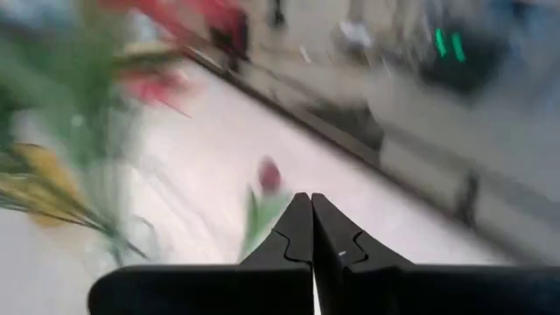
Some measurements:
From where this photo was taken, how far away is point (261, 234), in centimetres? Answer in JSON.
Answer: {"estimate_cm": 41.9}
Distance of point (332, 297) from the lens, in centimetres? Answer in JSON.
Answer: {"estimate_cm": 7.1}
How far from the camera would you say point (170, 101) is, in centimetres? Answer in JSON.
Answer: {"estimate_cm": 67.1}
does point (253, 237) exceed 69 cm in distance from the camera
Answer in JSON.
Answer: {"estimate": false}
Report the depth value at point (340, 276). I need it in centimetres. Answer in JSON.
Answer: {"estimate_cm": 6.4}
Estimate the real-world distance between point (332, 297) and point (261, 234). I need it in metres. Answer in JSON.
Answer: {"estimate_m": 0.359}
